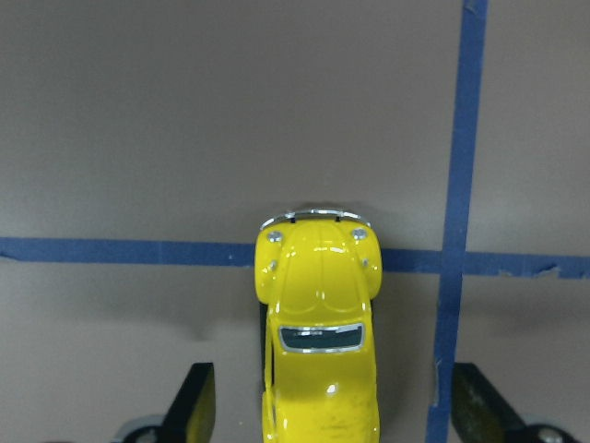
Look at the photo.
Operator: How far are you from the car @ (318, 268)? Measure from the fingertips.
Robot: About 1.7 in from the car @ (318, 268).
